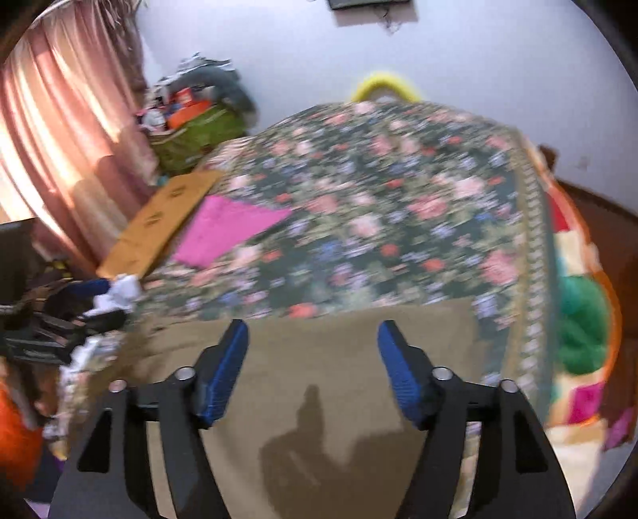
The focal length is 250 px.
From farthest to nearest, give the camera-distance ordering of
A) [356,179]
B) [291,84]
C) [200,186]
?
[291,84], [200,186], [356,179]

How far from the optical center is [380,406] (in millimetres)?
178

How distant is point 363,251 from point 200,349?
0.224m

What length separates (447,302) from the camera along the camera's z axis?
0.235 meters

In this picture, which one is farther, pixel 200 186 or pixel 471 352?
pixel 200 186

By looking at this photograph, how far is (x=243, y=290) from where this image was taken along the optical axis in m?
0.315

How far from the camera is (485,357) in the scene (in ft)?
0.613

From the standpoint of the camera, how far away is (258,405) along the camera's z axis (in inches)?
7.76

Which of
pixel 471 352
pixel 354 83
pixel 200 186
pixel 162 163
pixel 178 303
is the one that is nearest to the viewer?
pixel 471 352

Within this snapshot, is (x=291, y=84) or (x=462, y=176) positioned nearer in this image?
(x=462, y=176)

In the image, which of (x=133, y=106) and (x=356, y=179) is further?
(x=133, y=106)

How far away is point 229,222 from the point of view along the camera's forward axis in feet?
1.653

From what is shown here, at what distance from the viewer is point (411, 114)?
0.481 metres

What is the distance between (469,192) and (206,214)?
1.770ft

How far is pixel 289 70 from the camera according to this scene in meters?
1.132

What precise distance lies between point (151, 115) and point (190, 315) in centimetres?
185.6

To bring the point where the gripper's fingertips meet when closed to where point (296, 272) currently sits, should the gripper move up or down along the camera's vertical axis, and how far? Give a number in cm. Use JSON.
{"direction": "up", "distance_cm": 2.7}

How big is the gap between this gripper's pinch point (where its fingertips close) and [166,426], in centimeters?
9.1

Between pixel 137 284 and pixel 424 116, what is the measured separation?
0.834m

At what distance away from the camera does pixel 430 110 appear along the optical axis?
1.605ft

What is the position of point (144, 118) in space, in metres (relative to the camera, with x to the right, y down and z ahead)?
(-1.260, -1.099, 1.294)

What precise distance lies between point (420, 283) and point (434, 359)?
11.4cm

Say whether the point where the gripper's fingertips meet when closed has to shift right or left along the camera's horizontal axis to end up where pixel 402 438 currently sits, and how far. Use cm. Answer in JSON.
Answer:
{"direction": "right", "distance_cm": 7.2}

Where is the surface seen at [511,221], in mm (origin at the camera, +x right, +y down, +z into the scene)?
(289, -62, 266)

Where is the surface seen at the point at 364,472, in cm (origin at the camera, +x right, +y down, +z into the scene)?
(4.2, 16.8, 14.3)

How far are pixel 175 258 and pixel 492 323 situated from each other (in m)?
0.575

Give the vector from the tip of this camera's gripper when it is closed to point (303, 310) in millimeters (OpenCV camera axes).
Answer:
(-11, 16, 151)
